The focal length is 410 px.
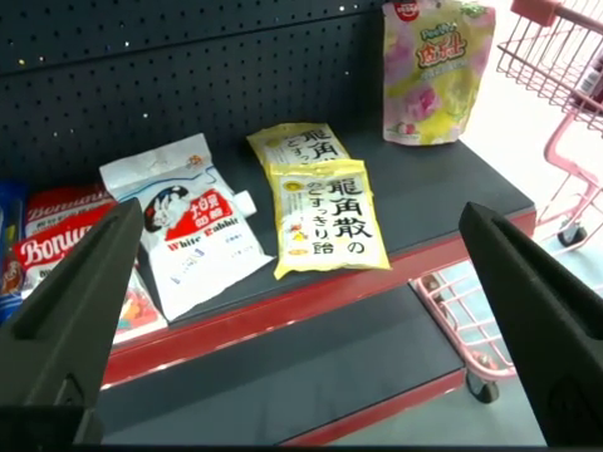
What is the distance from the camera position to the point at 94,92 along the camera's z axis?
502mm

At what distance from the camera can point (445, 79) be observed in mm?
604

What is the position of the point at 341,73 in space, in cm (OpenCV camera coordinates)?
(5.9, -23.2, 63.6)

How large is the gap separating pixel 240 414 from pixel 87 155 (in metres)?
0.502

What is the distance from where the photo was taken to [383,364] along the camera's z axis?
0.802 metres

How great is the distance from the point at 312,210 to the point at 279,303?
124 millimetres

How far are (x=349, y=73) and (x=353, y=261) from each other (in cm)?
33.1

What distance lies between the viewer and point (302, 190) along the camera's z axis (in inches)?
20.92

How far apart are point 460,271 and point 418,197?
24.83 inches

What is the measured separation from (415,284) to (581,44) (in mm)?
543

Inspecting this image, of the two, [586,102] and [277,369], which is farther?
[277,369]

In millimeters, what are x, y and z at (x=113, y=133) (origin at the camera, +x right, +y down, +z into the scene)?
(-257, -126, 546)

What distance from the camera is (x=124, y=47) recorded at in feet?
1.597

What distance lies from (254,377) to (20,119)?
22.14 inches

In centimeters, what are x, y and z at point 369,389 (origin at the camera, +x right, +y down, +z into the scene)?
(12.6, 30.7, 76.7)

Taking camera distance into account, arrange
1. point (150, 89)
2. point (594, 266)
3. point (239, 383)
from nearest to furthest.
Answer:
point (150, 89)
point (239, 383)
point (594, 266)

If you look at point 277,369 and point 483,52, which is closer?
point 483,52

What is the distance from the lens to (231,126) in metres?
0.617

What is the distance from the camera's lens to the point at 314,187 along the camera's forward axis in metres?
0.538

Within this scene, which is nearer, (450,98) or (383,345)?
(450,98)

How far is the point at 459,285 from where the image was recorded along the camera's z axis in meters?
1.075

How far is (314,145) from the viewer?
604 millimetres

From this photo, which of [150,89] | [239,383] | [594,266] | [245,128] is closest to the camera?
[150,89]
